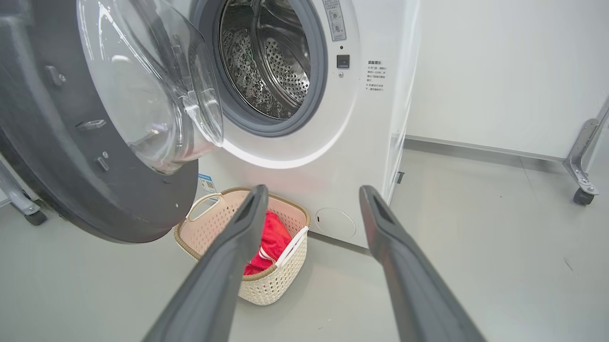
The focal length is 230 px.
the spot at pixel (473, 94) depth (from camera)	827 millimeters
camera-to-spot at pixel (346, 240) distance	623 millimeters
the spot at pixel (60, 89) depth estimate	204 millimeters
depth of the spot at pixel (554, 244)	593 millimeters
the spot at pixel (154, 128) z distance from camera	298 millimeters
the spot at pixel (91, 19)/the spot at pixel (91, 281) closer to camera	the spot at pixel (91, 19)
